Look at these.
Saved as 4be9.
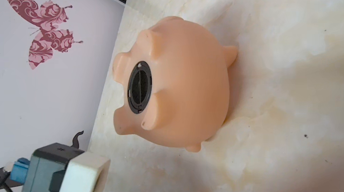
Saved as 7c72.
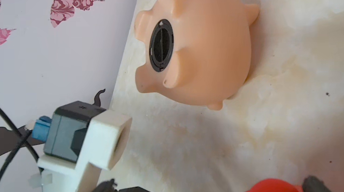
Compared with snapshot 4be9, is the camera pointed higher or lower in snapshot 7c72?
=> lower
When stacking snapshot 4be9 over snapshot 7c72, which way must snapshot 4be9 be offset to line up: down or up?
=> up
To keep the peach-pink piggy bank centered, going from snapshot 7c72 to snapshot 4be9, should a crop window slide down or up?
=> down
